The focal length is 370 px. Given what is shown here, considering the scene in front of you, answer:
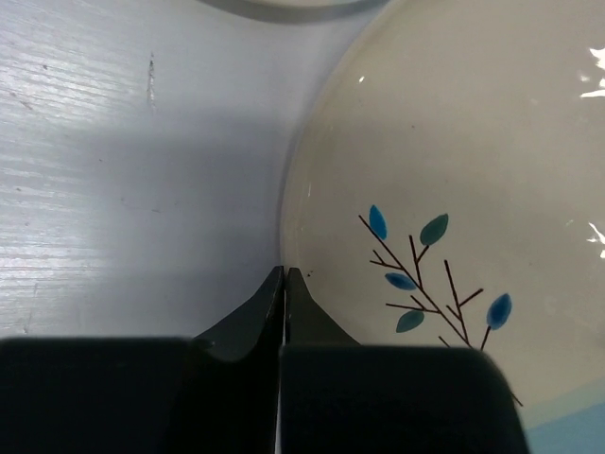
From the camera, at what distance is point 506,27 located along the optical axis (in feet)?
0.483

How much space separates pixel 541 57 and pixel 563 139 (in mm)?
37

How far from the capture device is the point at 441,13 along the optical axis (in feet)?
0.469

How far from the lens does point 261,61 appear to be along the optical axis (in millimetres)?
131

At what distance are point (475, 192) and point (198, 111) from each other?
11.9cm

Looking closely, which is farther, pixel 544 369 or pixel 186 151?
pixel 544 369

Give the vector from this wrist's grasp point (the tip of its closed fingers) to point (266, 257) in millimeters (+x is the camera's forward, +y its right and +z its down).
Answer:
(1, -8, -6)

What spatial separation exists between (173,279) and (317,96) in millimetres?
88

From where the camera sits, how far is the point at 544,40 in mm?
150

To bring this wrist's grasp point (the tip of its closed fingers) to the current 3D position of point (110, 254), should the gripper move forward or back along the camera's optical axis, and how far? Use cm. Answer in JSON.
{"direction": "back", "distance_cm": 2.3}

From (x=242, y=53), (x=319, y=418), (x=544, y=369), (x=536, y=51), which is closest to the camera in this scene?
(x=319, y=418)

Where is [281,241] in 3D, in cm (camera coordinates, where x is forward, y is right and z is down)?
(15.1, -0.8, 0.5)

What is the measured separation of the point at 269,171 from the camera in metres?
0.142

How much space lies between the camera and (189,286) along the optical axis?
14.0 cm

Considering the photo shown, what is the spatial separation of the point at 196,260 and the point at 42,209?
0.052 m

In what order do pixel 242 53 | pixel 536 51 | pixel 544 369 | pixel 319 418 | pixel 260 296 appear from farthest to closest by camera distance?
pixel 544 369, pixel 536 51, pixel 242 53, pixel 260 296, pixel 319 418

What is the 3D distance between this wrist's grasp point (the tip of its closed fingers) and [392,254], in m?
0.048

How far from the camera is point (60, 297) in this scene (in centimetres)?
12.3

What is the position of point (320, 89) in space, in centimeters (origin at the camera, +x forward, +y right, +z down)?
(14.3, 0.8, -5.4)

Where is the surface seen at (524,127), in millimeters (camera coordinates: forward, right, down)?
(158, 96, -44)

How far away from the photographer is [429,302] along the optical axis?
172mm

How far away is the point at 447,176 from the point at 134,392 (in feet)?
0.500

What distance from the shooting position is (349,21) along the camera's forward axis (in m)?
0.141

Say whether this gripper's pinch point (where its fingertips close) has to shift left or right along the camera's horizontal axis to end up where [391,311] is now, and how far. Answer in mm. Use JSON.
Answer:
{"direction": "right", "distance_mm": 47}

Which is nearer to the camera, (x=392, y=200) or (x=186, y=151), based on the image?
(x=186, y=151)

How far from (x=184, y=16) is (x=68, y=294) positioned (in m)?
0.100

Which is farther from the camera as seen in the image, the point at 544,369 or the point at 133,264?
the point at 544,369
